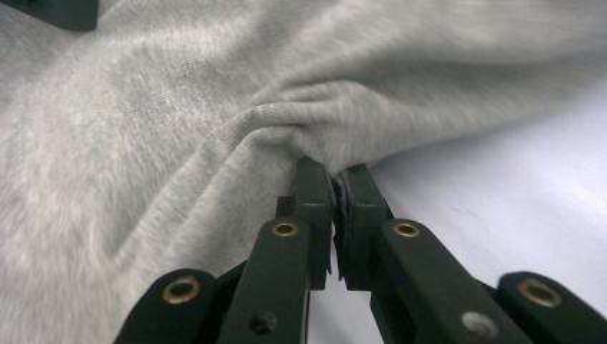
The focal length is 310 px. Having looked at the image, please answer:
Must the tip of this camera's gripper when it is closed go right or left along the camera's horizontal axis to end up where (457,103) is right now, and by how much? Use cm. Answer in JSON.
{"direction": "right", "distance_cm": 4.6}

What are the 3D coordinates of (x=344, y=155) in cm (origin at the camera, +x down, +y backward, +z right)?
(-0.5, -9.8, 1.3)

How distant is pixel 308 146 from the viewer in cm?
10.1

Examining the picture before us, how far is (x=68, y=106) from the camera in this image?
150 millimetres

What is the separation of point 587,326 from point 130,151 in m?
0.148

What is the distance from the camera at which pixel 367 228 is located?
3.10 inches

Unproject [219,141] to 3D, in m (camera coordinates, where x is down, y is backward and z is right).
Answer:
(-0.011, -0.116, -0.031)

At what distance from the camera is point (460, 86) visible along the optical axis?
11.3 cm

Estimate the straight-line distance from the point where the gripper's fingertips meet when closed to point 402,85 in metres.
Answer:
0.047

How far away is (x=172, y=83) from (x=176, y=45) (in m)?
0.019

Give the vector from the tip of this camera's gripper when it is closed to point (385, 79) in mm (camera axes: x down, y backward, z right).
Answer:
(-41, -2, 22)

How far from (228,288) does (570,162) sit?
134 millimetres

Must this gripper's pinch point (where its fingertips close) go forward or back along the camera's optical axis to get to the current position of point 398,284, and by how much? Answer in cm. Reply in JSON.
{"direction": "back", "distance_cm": 5.1}

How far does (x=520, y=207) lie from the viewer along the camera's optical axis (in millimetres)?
114

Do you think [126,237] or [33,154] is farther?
[33,154]

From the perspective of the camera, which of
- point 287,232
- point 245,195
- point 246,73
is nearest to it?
point 287,232

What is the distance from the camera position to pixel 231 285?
63 mm

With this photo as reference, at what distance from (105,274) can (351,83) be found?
0.347ft

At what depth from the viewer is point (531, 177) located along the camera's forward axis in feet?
0.388

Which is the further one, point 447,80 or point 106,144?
point 106,144

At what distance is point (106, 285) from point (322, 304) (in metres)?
0.071

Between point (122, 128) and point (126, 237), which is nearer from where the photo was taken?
point (126, 237)

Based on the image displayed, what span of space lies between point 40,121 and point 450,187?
18.7cm

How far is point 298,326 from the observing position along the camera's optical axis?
48mm

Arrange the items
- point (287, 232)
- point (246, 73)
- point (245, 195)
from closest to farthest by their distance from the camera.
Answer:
point (287, 232) → point (245, 195) → point (246, 73)

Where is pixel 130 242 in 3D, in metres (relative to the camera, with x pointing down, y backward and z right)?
(0.025, -0.108, -0.060)

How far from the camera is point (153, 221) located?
0.109 meters
